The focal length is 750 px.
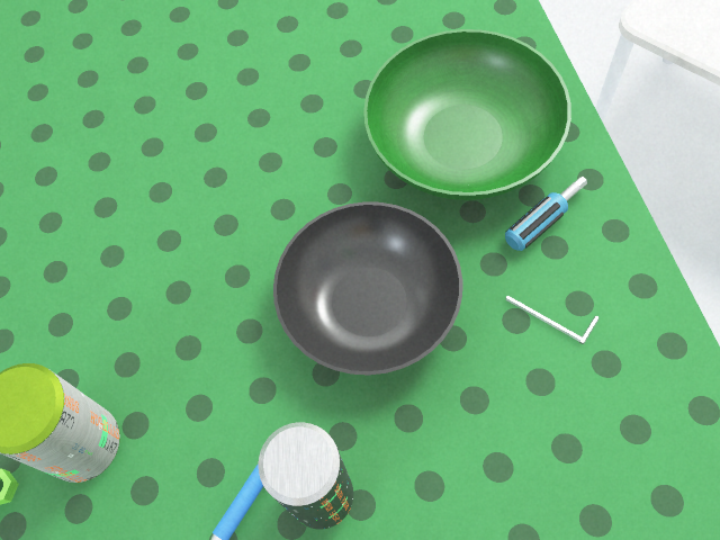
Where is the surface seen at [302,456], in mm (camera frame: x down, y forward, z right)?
(119, 480, -37)

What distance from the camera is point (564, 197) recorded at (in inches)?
26.89

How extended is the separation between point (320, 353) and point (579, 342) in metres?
0.217

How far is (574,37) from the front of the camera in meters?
1.949

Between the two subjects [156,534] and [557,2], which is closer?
[156,534]

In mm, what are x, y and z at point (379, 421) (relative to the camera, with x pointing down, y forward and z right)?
(125, 622, 16)

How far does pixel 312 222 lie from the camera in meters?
0.659

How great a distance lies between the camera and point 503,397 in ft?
2.050

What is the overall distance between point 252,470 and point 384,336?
0.515ft

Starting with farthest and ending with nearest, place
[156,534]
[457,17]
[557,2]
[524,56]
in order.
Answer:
[557,2]
[457,17]
[524,56]
[156,534]

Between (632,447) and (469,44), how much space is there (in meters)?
0.398

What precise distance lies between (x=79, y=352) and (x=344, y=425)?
250mm

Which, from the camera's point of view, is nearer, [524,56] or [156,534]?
[156,534]

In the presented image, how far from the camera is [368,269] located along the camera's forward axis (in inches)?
26.69

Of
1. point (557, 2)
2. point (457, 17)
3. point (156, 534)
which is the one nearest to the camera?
point (156, 534)

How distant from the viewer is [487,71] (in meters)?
0.747

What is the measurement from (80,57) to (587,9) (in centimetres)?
153.9

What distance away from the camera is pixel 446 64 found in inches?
29.51

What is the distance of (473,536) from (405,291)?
20.8 centimetres

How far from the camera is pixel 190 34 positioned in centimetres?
81.9

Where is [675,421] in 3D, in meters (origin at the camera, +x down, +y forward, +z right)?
(0.119, 0.609, 0.248)

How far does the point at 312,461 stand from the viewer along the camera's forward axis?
0.478m
